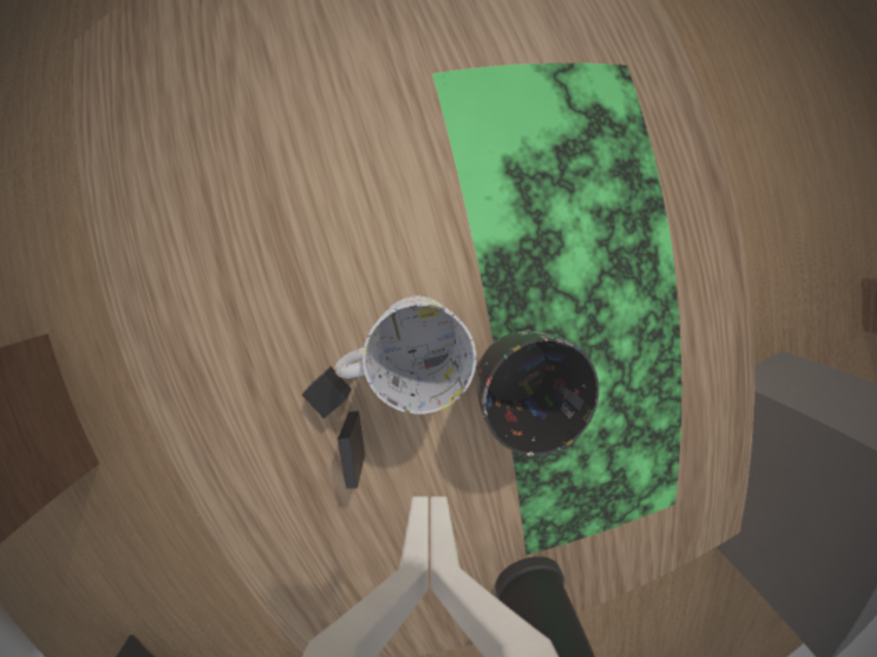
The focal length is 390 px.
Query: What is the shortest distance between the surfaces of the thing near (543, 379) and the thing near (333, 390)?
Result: Around 5 inches
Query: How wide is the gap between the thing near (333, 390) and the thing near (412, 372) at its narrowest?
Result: Around 1 inch
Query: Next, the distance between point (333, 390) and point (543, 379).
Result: Around 8 inches
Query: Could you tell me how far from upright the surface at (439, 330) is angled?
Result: Around 90 deg
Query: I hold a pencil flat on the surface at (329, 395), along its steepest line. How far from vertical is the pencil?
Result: Around 90 deg
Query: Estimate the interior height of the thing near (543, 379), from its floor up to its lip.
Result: Around 3 inches
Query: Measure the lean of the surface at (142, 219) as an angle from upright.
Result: Around 90 deg
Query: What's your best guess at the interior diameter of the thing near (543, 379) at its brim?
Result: Around 4 inches
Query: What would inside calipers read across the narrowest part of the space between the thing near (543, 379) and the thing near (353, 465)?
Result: Around 4 inches
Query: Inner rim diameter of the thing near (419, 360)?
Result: Around 3 inches
